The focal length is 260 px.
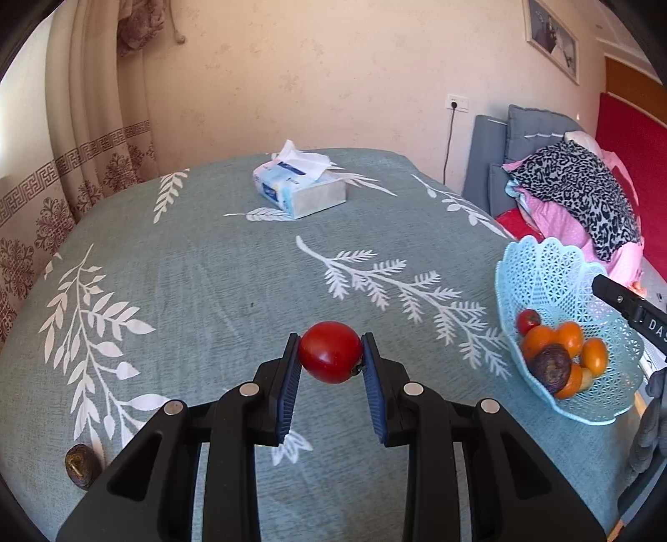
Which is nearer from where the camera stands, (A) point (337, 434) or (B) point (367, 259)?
(A) point (337, 434)

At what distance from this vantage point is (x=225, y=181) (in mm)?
414

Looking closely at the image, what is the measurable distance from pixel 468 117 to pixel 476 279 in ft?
4.681

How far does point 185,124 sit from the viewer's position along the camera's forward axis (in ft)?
2.655

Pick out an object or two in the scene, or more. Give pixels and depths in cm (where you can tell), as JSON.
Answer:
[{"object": "small red tomato", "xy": [527, 320], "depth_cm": 18.0}, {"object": "tissue box", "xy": [300, 188], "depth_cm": 31.5}, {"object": "dark passion fruit", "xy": [551, 367]}, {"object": "light blue lattice basket", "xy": [555, 271]}, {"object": "dark wrinkled fruit", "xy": [79, 465]}, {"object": "curtain", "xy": [84, 125]}]

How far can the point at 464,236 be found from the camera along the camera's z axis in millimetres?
314

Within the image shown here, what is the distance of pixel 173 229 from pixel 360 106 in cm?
104.4

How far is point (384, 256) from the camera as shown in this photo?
28.5 centimetres

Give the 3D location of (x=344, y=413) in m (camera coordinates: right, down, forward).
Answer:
(0.009, 0.095, 0.158)

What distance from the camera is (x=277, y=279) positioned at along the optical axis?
0.837ft

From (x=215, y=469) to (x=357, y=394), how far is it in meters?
0.139

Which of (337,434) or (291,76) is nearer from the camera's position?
(337,434)

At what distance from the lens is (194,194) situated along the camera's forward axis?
38.7 cm

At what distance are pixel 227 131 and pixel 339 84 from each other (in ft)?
1.730

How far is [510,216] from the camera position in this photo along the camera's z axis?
116.4cm

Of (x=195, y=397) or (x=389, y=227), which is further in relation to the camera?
(x=389, y=227)

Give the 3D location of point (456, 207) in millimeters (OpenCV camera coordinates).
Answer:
(206, -111, 377)

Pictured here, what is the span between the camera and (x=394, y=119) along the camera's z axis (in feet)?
3.508
